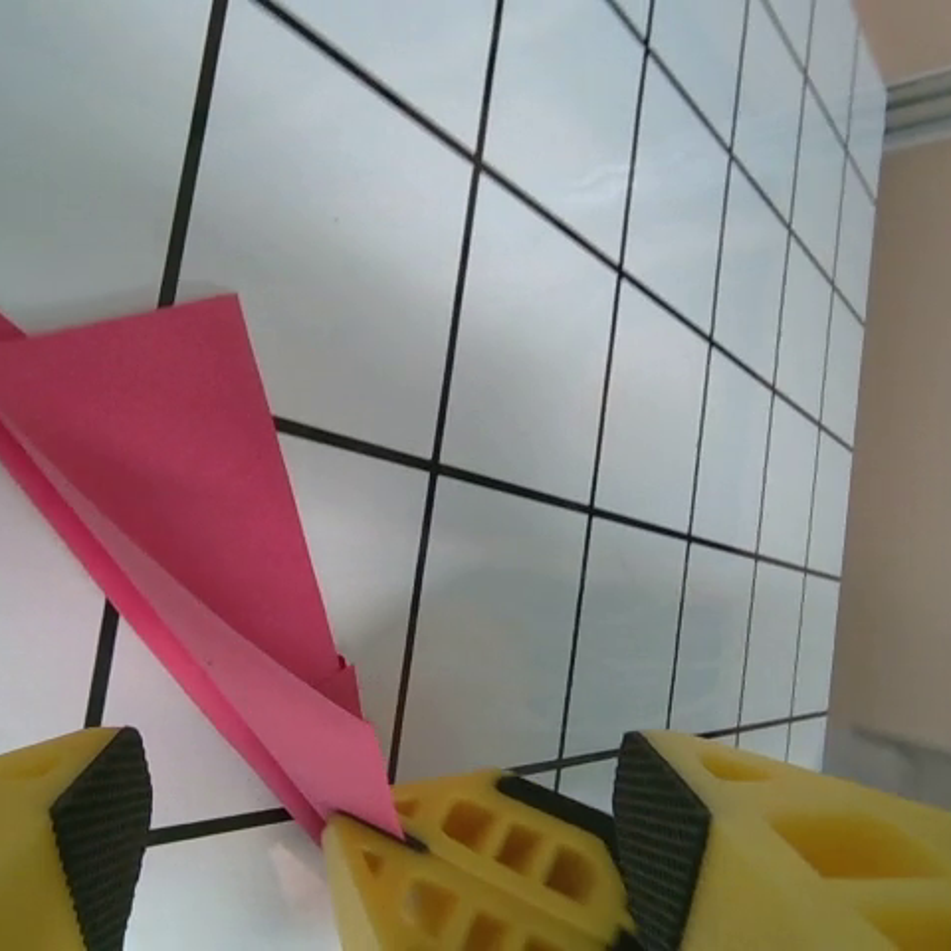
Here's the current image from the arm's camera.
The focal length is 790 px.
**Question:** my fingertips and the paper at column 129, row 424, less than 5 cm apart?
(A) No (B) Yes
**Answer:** A

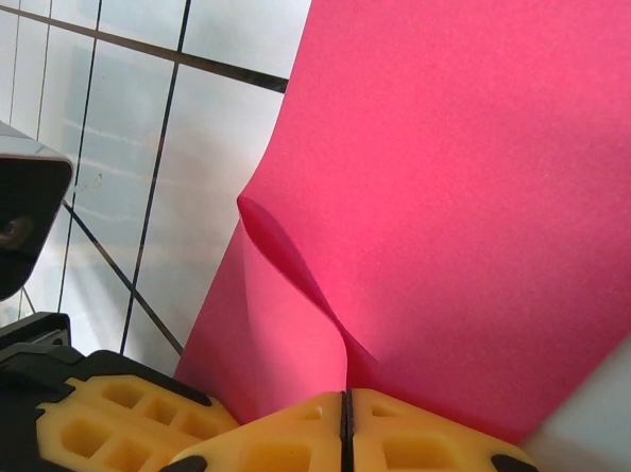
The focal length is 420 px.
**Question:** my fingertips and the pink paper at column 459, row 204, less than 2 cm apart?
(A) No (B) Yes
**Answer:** A

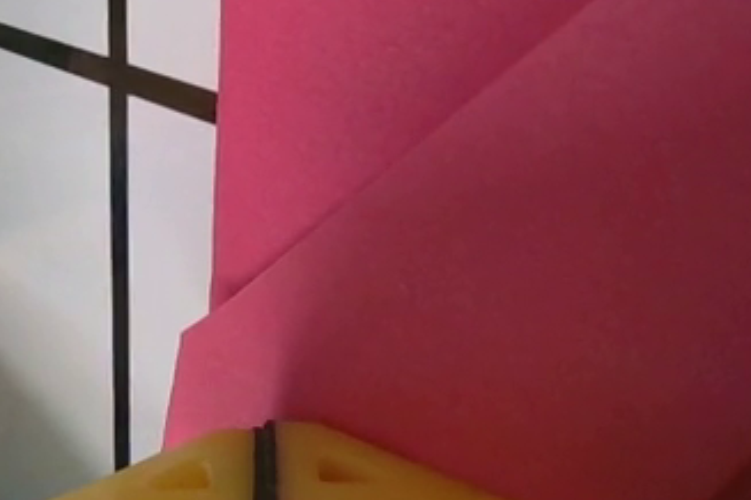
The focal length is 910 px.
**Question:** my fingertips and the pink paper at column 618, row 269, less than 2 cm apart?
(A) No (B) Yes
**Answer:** A

